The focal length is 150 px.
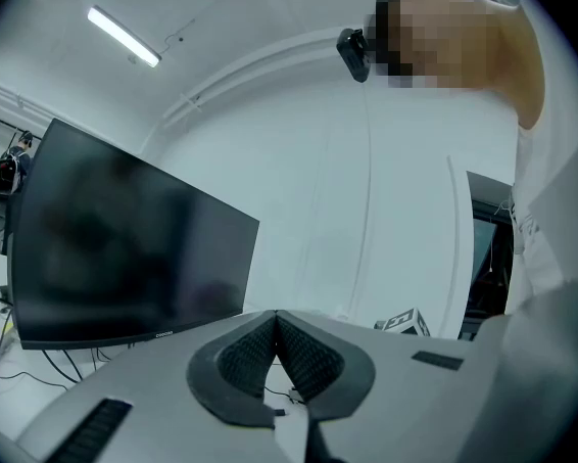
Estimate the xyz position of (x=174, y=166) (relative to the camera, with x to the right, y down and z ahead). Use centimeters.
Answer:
(-183.0, -107.3, 199.9)

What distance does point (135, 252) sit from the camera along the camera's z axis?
0.682 ft

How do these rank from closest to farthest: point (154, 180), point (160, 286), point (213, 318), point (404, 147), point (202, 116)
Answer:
point (154, 180), point (160, 286), point (213, 318), point (404, 147), point (202, 116)

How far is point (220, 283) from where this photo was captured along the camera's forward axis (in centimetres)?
42.6

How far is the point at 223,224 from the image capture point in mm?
415

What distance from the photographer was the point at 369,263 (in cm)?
75.5

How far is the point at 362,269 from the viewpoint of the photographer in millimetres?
762

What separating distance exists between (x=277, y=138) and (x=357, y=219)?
95.8 centimetres

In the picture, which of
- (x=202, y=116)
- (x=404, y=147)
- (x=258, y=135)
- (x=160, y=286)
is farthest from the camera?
(x=202, y=116)

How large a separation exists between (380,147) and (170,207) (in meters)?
1.139

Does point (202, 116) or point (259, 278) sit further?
point (202, 116)

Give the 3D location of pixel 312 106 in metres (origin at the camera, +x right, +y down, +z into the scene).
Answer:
(0.228, -1.105, 1.155)

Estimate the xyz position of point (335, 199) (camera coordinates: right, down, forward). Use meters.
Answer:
(0.279, -0.190, 0.902)

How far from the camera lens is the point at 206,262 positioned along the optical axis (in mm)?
374

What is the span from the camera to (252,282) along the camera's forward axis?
98.6 centimetres

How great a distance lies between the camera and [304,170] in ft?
3.387

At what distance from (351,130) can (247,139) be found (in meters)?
0.972

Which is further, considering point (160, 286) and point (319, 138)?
point (319, 138)

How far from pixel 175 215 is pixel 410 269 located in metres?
0.967

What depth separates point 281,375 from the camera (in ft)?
1.222

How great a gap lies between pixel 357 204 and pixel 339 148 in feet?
1.421

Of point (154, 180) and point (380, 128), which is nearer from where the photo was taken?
point (154, 180)

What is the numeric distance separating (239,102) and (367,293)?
2.520 meters
